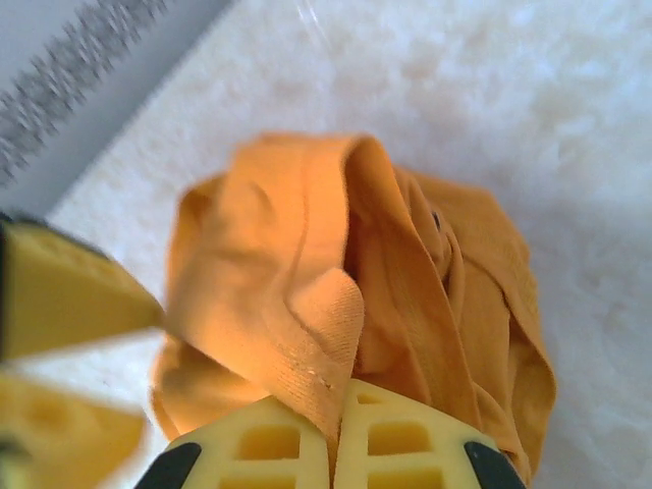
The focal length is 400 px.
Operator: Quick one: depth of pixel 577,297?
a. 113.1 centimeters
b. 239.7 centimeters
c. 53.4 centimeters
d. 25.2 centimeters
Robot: d. 25.2 centimeters
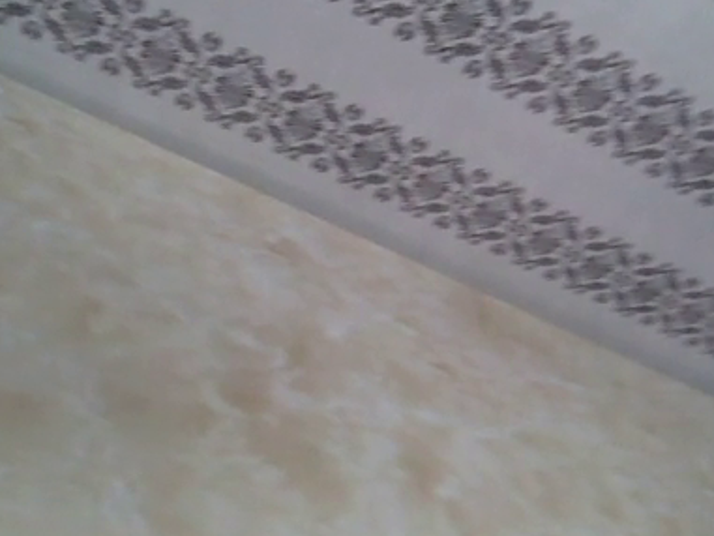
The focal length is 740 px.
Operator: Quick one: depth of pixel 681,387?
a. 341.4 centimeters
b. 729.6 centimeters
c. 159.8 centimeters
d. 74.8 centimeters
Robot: d. 74.8 centimeters
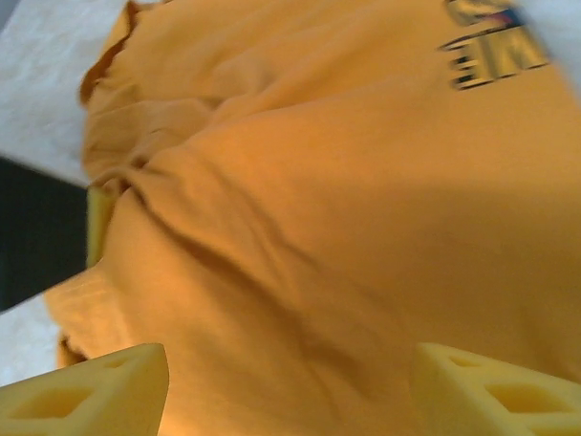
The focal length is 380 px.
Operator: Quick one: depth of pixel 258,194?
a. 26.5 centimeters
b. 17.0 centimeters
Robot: b. 17.0 centimeters
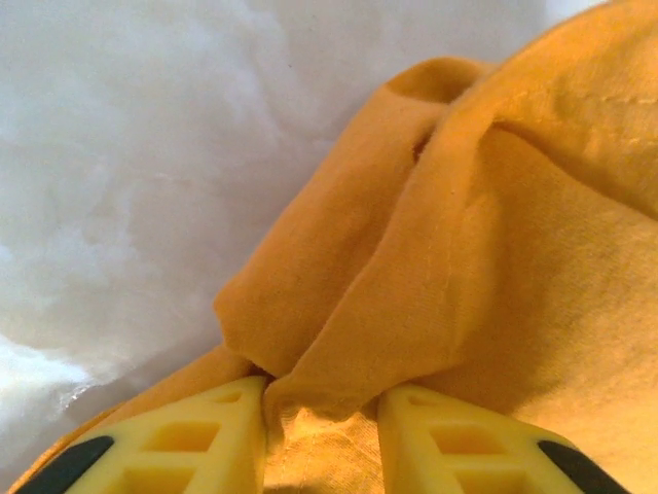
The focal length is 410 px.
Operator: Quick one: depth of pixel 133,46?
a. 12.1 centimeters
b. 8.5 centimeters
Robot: b. 8.5 centimeters
